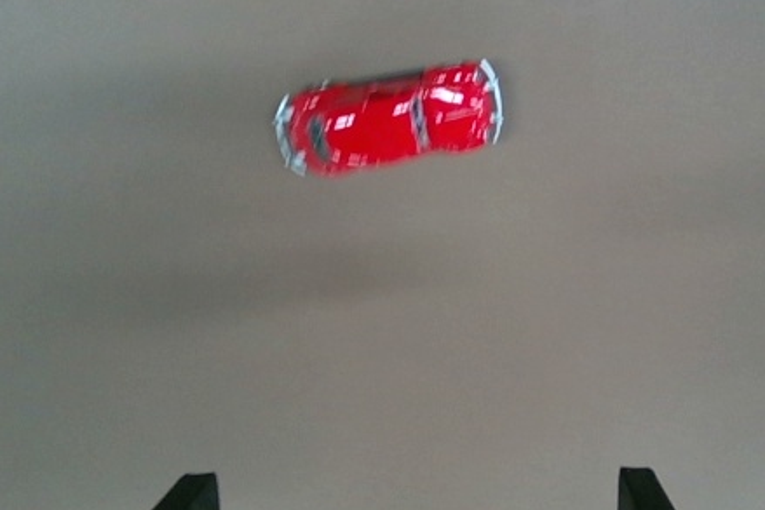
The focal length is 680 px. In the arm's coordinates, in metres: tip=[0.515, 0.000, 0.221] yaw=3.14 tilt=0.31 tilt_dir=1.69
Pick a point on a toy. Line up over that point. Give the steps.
Toy: pixel (387, 120)
Where the gripper would land: (428, 176)
Gap right in the picture ≈ -0.018 m
Gap up in the picture ≈ 0.039 m
Picture right, in the arm's axes = (cos(yaw), sin(yaw)) = (cos(3.14), sin(3.14)) = (-1.000, 0.002)
Picture up, in the arm's axes = (-sin(yaw), cos(yaw)) = (-0.002, -1.000)
Move = gap right × picture right + gap up × picture up = -0.018 × (-1.000, 0.002) + 0.039 × (-0.002, -1.000) = (0.018, -0.039) m
New position = tip + move = (0.515, 0.000) + (0.018, -0.039) = (0.533, -0.039) m
Length of the move = √(0.018² + (-0.039)²) = 0.043 m
Lined up before the move (within 0.02 m)? 0.043 ≥ 0.02, so no
